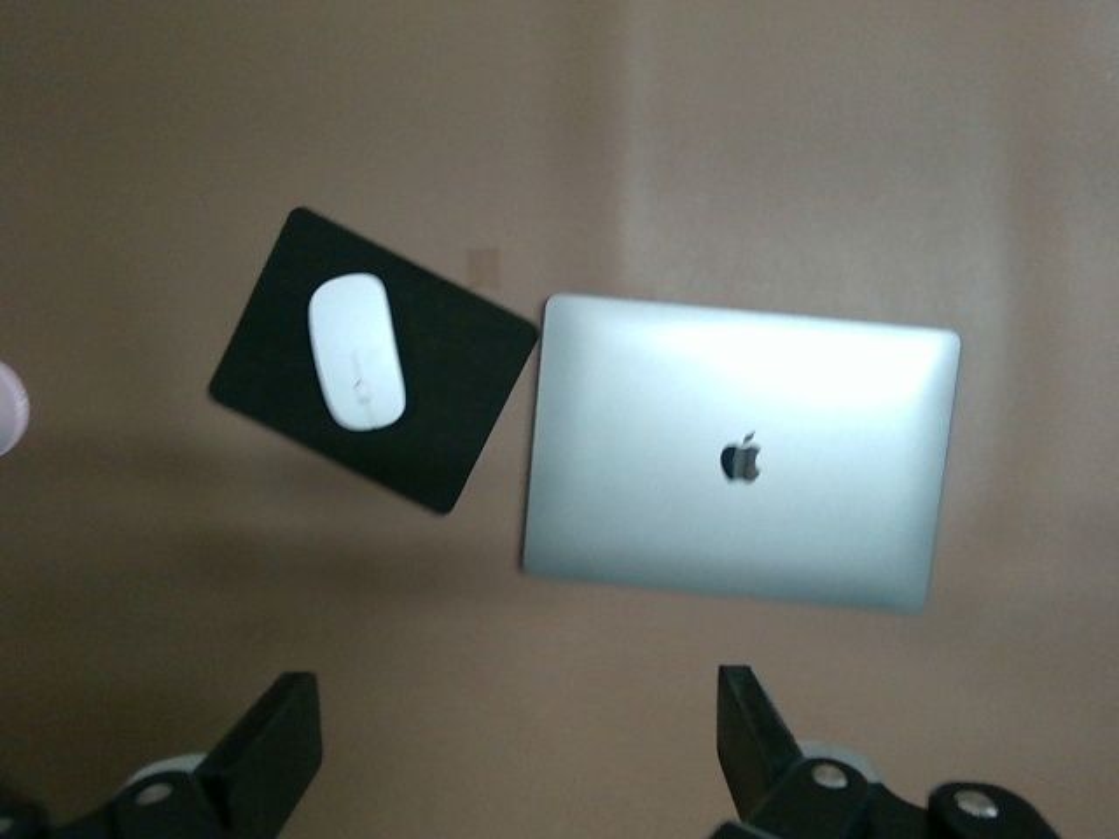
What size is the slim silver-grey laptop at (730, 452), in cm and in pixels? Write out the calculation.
Real size ~ 30.4 cm
Edge pixels: (534, 434), (944, 472)
Apparent size = sqrt((944 - 534)**2 + (472 - 434)**2) = 412 px
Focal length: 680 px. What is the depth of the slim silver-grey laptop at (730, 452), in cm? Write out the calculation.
Depth = focal length * real size / apparent size = 680 * 30.4 / 412 = 50.2 cm
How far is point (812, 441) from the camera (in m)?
0.497
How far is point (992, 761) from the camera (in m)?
0.519
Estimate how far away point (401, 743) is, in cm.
52.9
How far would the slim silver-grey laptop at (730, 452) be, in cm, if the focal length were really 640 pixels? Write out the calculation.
Depth = focal length * real size / apparent size = 640 * 30.4 / 412 = 47.2 cm
